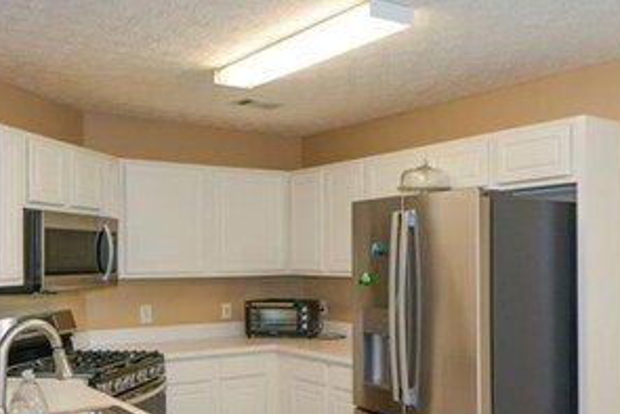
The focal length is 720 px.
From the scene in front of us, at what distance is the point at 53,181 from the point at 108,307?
3.97ft

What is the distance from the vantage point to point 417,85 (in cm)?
385

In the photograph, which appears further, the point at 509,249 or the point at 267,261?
the point at 267,261

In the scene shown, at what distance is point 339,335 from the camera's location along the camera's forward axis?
4.95 m

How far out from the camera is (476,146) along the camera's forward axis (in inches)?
142

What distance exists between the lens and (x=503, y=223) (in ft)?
9.84

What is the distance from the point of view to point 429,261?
10.2 ft

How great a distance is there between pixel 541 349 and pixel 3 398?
7.06 ft

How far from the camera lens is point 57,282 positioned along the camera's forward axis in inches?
141

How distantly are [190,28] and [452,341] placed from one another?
167 centimetres

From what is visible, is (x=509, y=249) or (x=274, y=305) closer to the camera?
(x=509, y=249)

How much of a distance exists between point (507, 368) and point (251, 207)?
94.4 inches

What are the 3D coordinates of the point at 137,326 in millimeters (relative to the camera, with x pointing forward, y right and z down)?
(4689, -1112, 784)

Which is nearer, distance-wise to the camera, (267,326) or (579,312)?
(579,312)

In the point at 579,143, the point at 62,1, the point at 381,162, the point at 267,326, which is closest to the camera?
the point at 62,1

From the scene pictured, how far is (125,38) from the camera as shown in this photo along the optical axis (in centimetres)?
305

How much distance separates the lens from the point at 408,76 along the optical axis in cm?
367

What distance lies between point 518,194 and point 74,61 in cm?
214

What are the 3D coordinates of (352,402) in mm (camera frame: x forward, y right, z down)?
(3977, 240, 1103)

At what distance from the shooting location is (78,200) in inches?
153

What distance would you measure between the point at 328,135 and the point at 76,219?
2.06 metres

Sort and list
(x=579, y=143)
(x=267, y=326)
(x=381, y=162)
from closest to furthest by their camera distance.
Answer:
(x=579, y=143) → (x=381, y=162) → (x=267, y=326)

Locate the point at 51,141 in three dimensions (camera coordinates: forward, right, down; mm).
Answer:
(3637, -1269, -315)
